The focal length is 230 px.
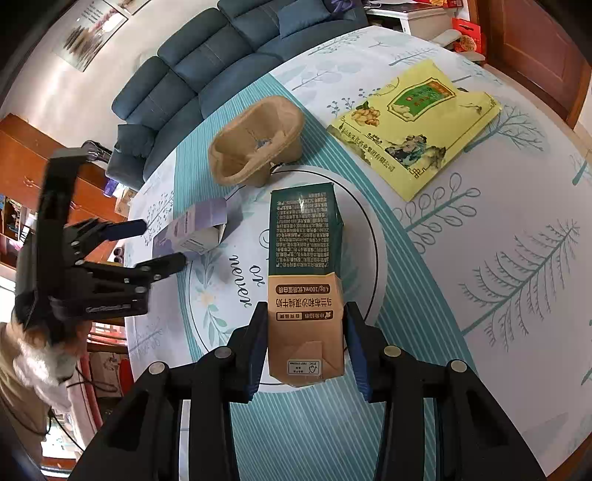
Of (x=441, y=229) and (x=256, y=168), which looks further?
(x=256, y=168)

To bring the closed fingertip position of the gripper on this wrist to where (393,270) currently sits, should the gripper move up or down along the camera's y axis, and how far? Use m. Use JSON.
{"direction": "up", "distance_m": 0.026}

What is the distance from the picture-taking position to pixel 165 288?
0.239 m

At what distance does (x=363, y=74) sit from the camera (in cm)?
21.6

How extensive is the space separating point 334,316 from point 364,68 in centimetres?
30.6

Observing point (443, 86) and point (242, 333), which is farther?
point (443, 86)

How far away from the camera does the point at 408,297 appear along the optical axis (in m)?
0.134

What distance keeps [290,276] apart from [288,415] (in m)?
0.113

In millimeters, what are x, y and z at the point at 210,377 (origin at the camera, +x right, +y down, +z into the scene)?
(-30, 40, 61)

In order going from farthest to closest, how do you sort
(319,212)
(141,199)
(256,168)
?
(141,199)
(256,168)
(319,212)

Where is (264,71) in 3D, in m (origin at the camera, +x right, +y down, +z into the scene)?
(-0.238, -1.073, 1.007)

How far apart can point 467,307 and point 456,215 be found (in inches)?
2.51

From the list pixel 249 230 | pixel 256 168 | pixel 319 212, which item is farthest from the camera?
pixel 249 230

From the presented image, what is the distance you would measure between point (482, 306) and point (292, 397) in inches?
5.73

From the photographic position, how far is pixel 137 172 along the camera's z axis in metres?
1.219

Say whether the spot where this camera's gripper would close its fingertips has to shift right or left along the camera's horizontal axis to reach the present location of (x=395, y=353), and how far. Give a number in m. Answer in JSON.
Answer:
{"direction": "right", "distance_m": 0.032}

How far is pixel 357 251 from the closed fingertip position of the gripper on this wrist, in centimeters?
6.0

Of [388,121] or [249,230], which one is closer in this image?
[388,121]

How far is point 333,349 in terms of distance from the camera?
0.101m

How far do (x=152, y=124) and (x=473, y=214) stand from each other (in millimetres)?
2049

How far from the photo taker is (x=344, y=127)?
18.8 cm

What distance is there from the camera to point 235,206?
0.223 m

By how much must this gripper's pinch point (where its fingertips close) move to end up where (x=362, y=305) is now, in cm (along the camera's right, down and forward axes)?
(3.7, -0.3, 1.6)

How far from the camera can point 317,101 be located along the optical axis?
227 mm

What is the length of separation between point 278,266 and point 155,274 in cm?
11.4

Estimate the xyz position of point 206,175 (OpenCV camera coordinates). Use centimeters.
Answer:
(-13.1, -10.4, 27.0)

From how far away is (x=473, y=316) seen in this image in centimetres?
11.1
